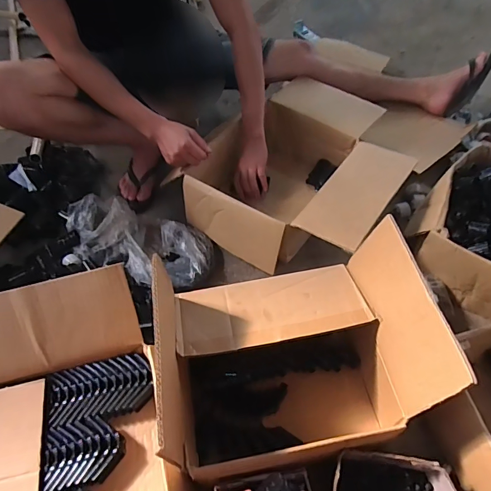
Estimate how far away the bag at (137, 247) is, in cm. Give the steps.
Opposite edges: (65, 224), (213, 265)
Actual size ≈ 34.5 cm
Size in the image = √((213 - 65)² + (265 - 224)²) = 154 px
Focal length ≈ 400 px
Distance from the camera = focal length · actual size / size in the image = 400 · 34.5 / 154 = 89.6 cm
